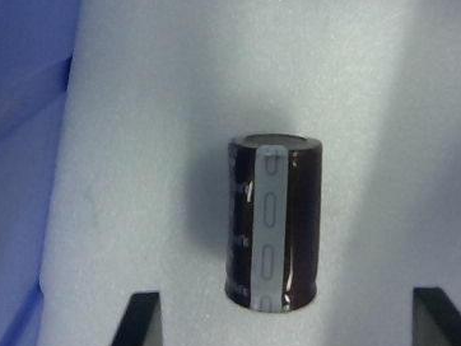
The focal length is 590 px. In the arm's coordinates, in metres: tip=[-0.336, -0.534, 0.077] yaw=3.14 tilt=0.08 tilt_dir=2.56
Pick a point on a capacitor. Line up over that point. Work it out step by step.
Capacitor: pixel (273, 244)
Where the gripper would land: (273, 270)
Offset right in the image: about 0.000 m
Offset up in the image: about 0.009 m
Image right, in the arm's axes = (cos(yaw), sin(yaw)) = (cos(3.14), sin(3.14)) = (-1.000, 0.002)
Image up, in the arm's axes = (-sin(yaw), cos(yaw)) = (-0.002, -1.000)
Move = offset right * image right + offset up * image up = 0.000 * (-1.000, 0.002) + 0.009 * (-0.002, -1.000) = (0.000, -0.009) m
Goal = tip + move = (-0.336, -0.534) + (0.000, -0.009) = (-0.336, -0.543) m
Length of the move = sqrt(0.000^2 + (-0.009)^2) = 0.009 m
Lined up before the move (within 0.02 m)? 0.009 < 0.02, so yes
